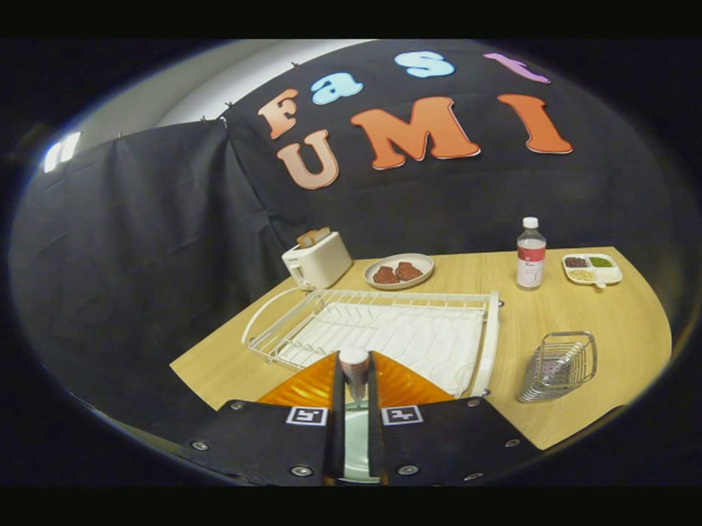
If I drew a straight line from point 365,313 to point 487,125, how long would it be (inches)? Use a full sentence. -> Point 365,313 and point 487,125 are 26.5 inches apart.
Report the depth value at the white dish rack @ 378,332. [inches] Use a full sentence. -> The distance from the camera to the white dish rack @ 378,332 is 17.7 inches.
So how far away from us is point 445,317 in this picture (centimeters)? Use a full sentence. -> The distance from the camera to point 445,317 is 42.7 centimeters.
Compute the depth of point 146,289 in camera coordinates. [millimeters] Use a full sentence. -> Looking through the camera, point 146,289 is about 765 millimeters away.
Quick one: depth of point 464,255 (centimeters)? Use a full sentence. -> In camera coordinates, point 464,255 has a depth of 69.4 centimeters.
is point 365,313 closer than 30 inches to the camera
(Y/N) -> Y.
